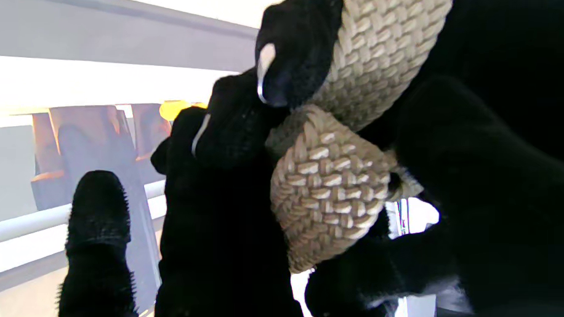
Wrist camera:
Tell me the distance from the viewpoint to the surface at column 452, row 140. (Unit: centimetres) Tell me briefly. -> Somewhere near 7.3cm.
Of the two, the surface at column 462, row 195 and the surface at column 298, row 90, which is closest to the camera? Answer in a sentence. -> The surface at column 462, row 195 is closer to the camera.
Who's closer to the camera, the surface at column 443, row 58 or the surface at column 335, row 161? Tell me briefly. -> Looks like the surface at column 335, row 161.
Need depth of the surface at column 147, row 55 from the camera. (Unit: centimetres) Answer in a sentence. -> I'd say 44.1cm.
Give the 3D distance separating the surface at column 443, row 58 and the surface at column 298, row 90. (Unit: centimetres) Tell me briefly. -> About 5.4cm, straight-line.
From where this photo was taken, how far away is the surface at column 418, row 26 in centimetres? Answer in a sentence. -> That's 9.6cm.
